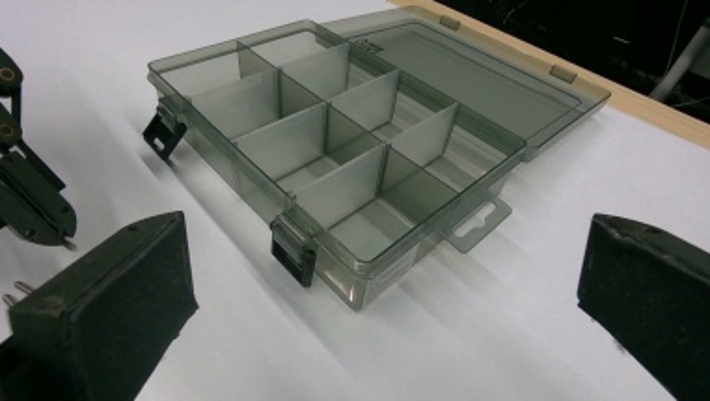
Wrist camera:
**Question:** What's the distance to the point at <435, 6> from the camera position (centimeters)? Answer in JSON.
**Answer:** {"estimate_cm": 51.8}

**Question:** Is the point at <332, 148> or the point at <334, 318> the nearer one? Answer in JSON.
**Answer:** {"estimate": "point at <334, 318>"}

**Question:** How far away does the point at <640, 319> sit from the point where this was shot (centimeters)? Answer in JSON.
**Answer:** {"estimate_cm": 7.3}

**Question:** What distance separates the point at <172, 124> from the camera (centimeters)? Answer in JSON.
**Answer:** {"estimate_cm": 23.3}

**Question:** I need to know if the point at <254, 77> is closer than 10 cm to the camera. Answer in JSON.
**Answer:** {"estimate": false}

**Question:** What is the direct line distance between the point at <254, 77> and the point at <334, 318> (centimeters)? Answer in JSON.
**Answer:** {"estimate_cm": 15.3}

